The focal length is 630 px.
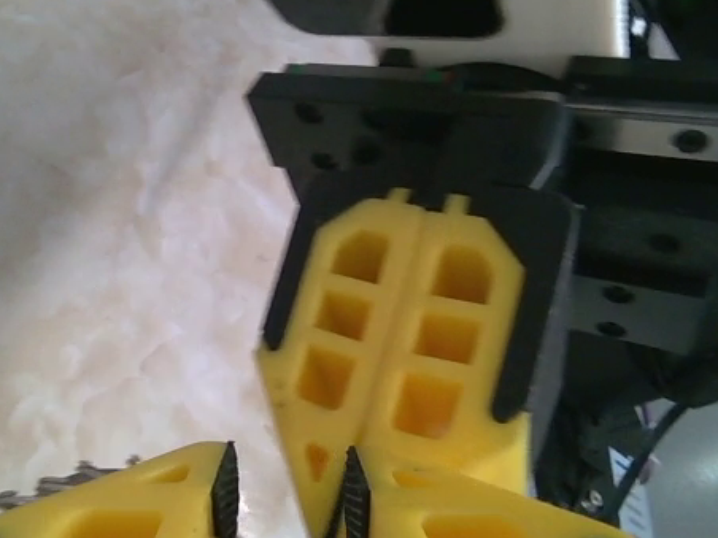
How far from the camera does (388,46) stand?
0.142m

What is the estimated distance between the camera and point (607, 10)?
0.116 m

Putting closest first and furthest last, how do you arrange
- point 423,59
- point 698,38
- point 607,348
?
point 423,59 → point 698,38 → point 607,348

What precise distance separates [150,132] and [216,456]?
27.3 centimetres

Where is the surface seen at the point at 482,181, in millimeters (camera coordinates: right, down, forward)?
(22, -16, 115)

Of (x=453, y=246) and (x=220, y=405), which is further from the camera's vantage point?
(x=220, y=405)

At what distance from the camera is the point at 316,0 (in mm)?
104

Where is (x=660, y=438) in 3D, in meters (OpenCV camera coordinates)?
(0.196, 0.111, 0.436)

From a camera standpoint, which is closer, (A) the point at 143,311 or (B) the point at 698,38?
(B) the point at 698,38

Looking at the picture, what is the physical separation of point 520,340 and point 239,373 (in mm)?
204

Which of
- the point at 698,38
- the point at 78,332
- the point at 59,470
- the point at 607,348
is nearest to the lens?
the point at 698,38

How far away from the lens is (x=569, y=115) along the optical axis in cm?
12.1

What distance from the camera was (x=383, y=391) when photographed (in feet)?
0.359

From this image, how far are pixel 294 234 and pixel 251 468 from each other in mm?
176

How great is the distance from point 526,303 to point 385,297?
0.024 metres

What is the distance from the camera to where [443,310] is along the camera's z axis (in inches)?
4.33

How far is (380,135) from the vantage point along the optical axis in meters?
0.134

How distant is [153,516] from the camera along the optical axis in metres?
0.069

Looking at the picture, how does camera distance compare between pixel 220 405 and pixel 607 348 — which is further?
pixel 607 348

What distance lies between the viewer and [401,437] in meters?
0.106

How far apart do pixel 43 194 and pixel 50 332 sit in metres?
0.066

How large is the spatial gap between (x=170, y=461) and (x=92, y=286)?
19.8 cm

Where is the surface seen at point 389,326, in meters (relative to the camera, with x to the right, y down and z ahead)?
(0.005, 0.010, 0.113)
